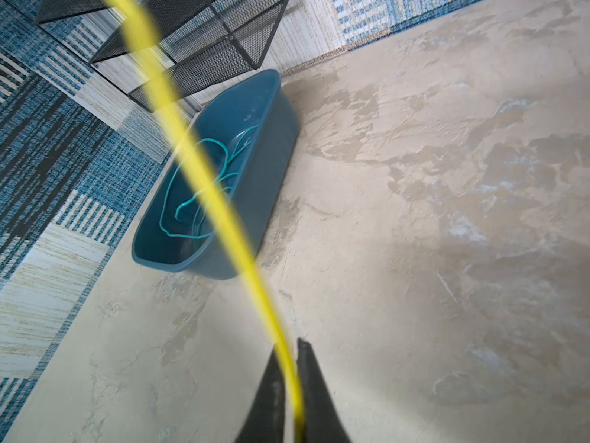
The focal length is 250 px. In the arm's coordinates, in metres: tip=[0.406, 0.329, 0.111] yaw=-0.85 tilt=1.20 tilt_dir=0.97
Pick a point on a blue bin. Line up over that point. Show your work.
Blue bin: at (253, 104)
Going straight down, the gripper lands at: (370, 385)
Offset right in the image ≈ -0.088 m
Offset up in the image ≈ 0.316 m
Image right, in the arm's axes = (cos(yaw), sin(yaw)) = (cos(-0.85), sin(-0.85)) = (0.660, -0.751)
Image up, in the arm's axes = (-sin(yaw), cos(yaw)) = (0.751, 0.660)
Move = offset right × image right + offset up × image up = -0.088 × (0.660, -0.751) + 0.316 × (0.751, 0.660) = (0.179, 0.275) m
New position = tip + move = (0.406, 0.329) + (0.179, 0.275) = (0.585, 0.604) m
Length of the move = √(0.179² + 0.275²) = 0.328 m
Lined up before moving (within 0.02 m)? 0.328 ≥ 0.02, so no
